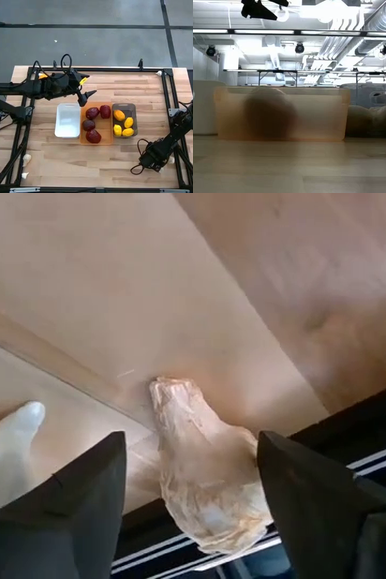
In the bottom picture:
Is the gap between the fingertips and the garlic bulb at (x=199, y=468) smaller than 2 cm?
yes

